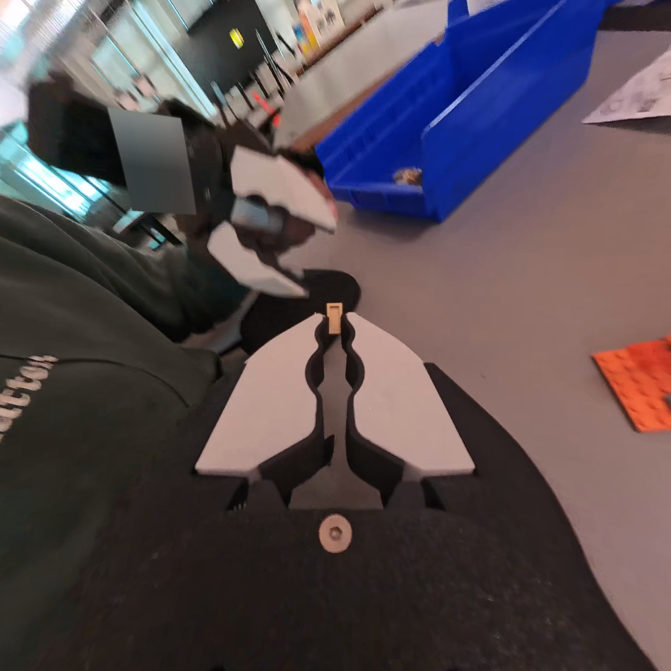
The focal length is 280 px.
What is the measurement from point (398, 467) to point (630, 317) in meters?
0.213

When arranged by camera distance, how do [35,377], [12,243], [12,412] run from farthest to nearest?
[12,243] → [35,377] → [12,412]

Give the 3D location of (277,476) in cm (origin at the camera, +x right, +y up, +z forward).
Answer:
(-1.4, -3.3, 6.7)

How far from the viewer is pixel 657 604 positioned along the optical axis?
0.116 meters

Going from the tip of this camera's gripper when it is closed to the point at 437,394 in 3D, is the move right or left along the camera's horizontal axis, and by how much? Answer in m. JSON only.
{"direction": "right", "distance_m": 0.030}

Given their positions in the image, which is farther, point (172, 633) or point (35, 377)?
point (35, 377)

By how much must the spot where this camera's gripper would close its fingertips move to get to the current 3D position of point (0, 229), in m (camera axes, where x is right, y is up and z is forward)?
(-0.300, 0.087, 0.109)

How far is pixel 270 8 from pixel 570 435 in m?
6.686

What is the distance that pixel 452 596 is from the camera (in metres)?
0.042

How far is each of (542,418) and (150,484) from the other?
202mm

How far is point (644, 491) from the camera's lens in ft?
0.445

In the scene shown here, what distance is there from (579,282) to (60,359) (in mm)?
400

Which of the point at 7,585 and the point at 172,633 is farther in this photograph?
the point at 7,585

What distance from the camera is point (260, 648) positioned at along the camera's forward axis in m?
0.038

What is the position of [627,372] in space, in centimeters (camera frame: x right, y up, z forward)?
(16.9, -2.1, 16.2)

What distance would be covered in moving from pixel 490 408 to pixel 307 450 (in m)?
0.166

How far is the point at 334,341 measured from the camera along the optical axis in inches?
11.94

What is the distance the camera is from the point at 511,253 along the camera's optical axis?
0.255m

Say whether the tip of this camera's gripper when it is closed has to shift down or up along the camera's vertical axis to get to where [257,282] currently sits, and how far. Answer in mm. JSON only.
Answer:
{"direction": "up", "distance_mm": 26}

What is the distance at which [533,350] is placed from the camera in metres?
0.198

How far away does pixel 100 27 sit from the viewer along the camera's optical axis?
412.5 centimetres

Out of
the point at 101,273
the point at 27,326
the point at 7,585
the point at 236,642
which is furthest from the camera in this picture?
the point at 101,273

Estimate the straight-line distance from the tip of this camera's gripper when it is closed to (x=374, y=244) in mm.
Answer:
261

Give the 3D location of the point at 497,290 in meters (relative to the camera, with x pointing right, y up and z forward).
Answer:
(0.138, 0.038, 0.241)

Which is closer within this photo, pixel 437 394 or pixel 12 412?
pixel 437 394

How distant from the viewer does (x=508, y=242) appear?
26.4cm

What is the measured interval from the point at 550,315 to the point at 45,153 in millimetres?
330
